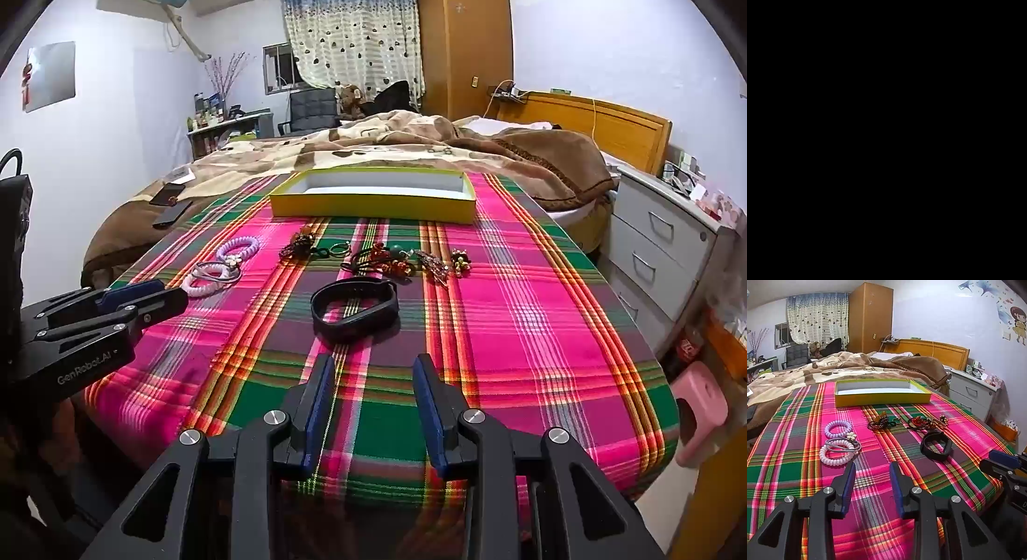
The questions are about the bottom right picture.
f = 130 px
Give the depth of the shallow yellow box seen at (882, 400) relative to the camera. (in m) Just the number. 0.35
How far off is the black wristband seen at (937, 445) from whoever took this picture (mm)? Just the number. 230
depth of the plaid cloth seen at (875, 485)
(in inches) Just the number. 6
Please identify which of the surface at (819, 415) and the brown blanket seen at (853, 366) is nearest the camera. surface at (819, 415)
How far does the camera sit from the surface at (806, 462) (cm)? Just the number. 16
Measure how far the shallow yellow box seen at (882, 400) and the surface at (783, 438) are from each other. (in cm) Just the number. 26
